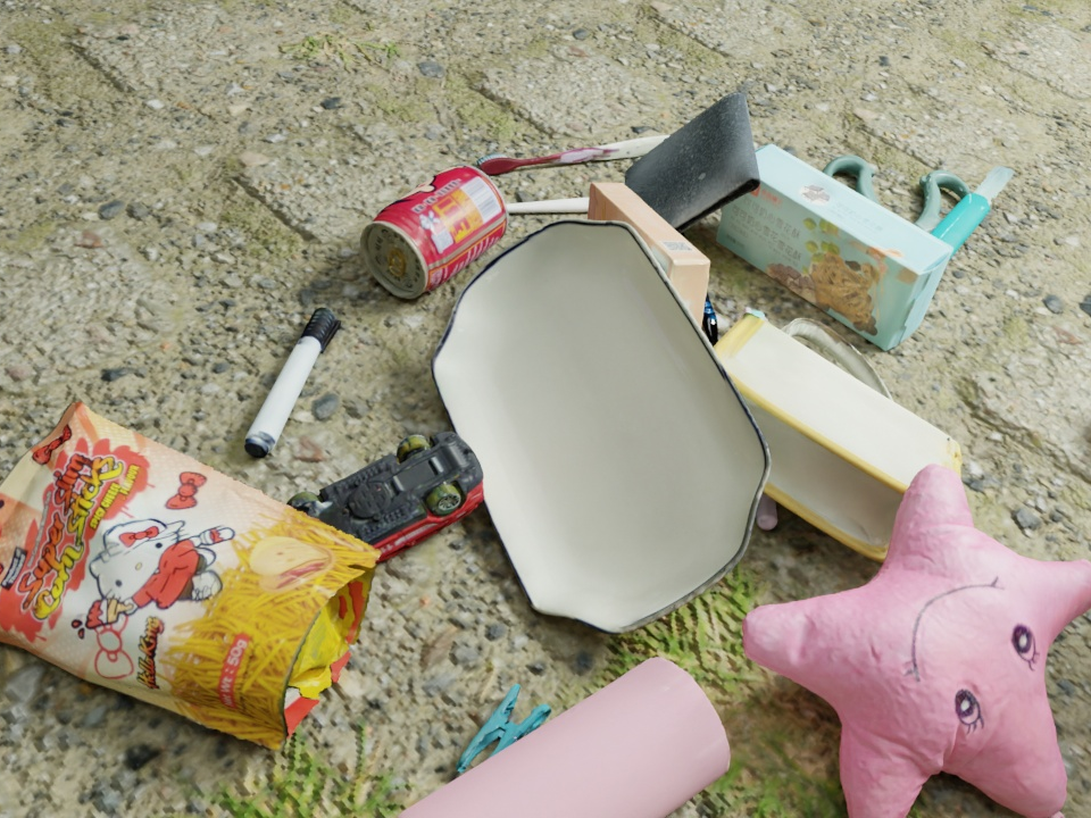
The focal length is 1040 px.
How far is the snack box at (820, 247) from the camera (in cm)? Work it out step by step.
Edges: (724, 205), (920, 325)
True size: about 17.3 cm
Size in pixels = sqrt((920 - 724)^2 + (325 - 205)^2) = 230 px
Distance = focal length * true size / size in pixels = 1040 * 17.3 / 230 = 78.2 cm
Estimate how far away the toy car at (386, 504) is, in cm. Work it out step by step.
Edges: (322, 521), (468, 445)
True size: about 9.3 cm
Size in pixels = sqrt((468 - 322)^2 + (521 - 445)^2) = 165 px
Distance = focal length * true size / size in pixels = 1040 * 9.3 / 165 = 58.6 cm
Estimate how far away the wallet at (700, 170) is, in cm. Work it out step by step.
Edges: (624, 183), (746, 98)
True size: about 11.4 cm
Size in pixels = sqrt((746 - 624)^2 + (183 - 98)^2) = 149 px
Distance = focal length * true size / size in pixels = 1040 * 11.4 / 149 = 79.6 cm
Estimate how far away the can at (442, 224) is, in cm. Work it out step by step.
Edges: (372, 273), (498, 189)
True size: about 11.0 cm
Size in pixels = sqrt((498 - 372)^2 + (273 - 189)^2) = 151 px
Distance = focal length * true size / size in pixels = 1040 * 11.0 / 151 = 75.8 cm
